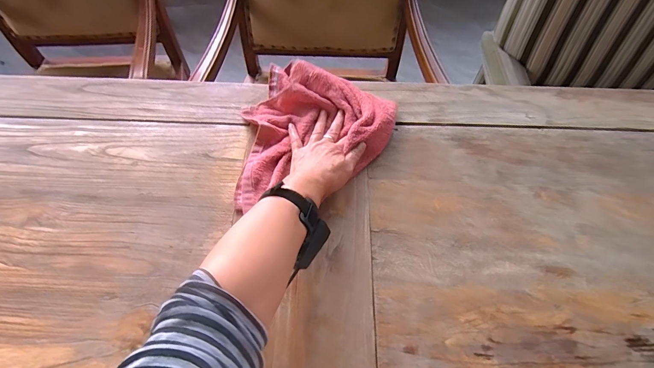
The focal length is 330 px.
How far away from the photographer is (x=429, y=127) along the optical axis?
61.0cm

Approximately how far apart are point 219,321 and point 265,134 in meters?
0.367

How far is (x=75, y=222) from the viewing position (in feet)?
1.688

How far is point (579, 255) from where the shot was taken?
0.499 m

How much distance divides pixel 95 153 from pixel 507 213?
2.323 ft

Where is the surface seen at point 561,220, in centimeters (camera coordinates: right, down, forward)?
(38.2, 5.9, 53.1)

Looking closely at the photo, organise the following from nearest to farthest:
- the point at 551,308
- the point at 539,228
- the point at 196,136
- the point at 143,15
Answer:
the point at 551,308 < the point at 539,228 < the point at 196,136 < the point at 143,15

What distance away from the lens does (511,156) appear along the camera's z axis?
58.3cm

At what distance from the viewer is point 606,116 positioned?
0.649 m

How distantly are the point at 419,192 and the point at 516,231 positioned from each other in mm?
160

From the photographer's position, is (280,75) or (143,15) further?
(143,15)

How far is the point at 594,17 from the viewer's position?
805 mm

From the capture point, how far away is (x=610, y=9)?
2.594ft

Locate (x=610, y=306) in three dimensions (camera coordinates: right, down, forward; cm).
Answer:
(40.1, 17.3, 46.2)

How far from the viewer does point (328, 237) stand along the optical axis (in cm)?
48.7

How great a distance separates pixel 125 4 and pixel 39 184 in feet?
3.752

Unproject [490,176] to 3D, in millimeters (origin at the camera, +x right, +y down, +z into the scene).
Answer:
(281, -13, 560)

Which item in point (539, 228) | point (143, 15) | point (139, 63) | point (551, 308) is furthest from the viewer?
point (143, 15)

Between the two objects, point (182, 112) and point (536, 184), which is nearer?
point (536, 184)

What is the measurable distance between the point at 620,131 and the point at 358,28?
79.8cm

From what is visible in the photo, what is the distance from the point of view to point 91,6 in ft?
4.118

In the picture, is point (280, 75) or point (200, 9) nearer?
point (280, 75)

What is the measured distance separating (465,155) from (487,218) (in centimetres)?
11.9
